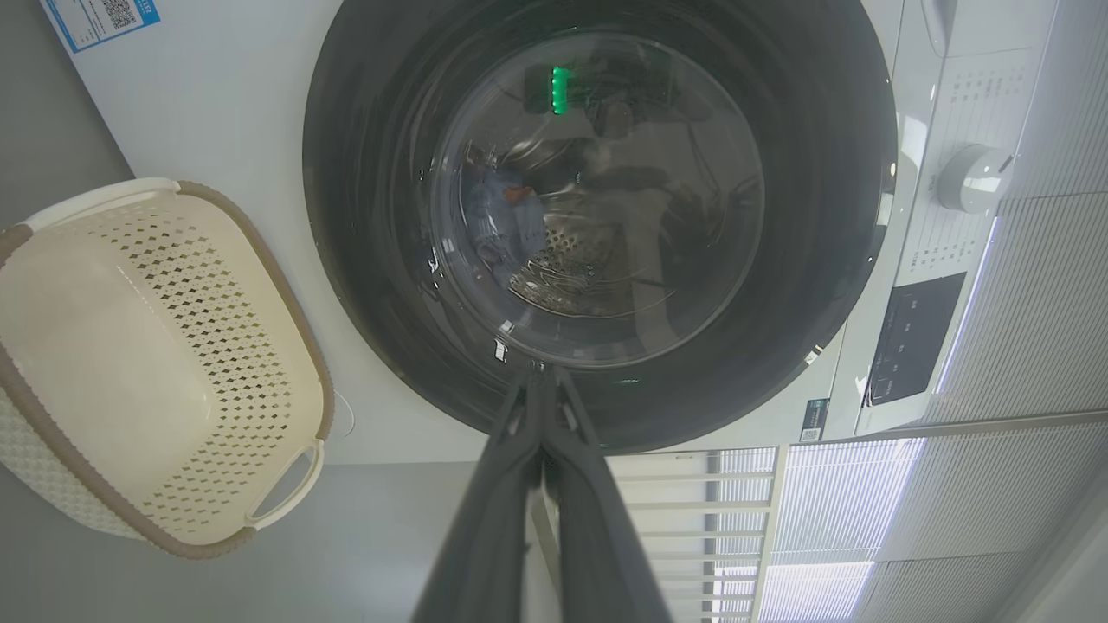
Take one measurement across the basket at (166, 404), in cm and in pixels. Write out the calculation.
Physical span ≈ 28.1 cm
Opposite edges: (166, 180), (166, 549)
Span in the image = 549 - 180 = 369 px
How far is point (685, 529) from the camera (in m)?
1.581
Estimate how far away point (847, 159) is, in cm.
29.2
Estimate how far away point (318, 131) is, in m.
0.316
